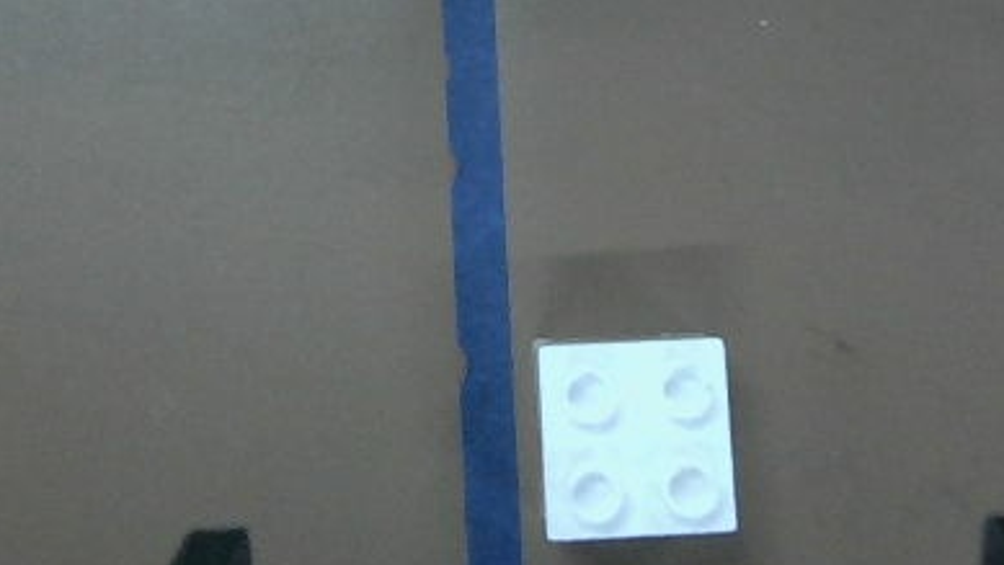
Prompt: Does the block fit in 2 inches of space side to side? Reply YES or NO.
Response: YES

